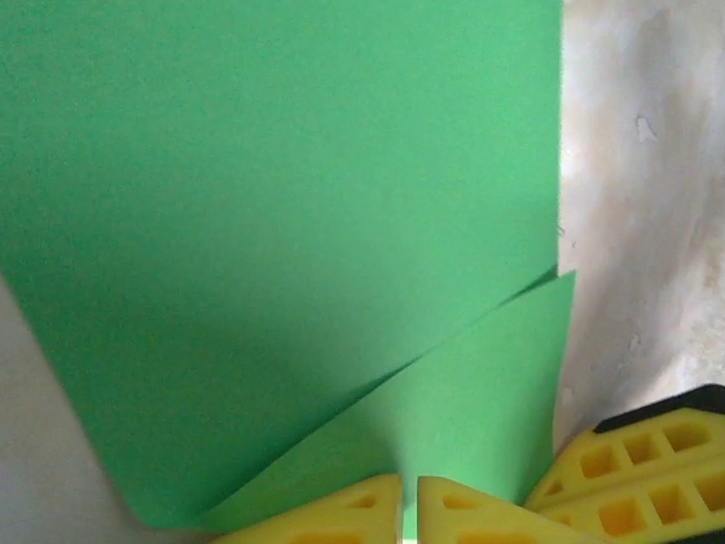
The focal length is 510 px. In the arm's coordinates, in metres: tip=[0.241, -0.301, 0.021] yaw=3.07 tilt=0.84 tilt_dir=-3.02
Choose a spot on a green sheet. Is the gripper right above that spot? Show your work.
Green sheet: pixel (266, 200)
Where the gripper would land: (386, 486)
Error right in the image ≈ -0.022 m
Error up in the image ≈ 0.055 m
Image right, in the arm's axes = (cos(yaw), sin(yaw)) = (cos(3.07), sin(3.07)) = (-0.997, 0.072)
Image up, in the arm's axes = (-sin(yaw), cos(yaw)) = (-0.072, -0.997)
Move = error right × image right + error up × image up = -0.022 × (-0.997, 0.072) + 0.055 × (-0.072, -0.997) = (0.018, -0.056) m
New position = tip + move = (0.241, -0.301) + (0.018, -0.056) = (0.259, -0.357) m
Distance to move = √(0.018² + (-0.056)²) = 0.059 m
Lined up (within 0.02 m)? 0.059 ≥ 0.02, so no
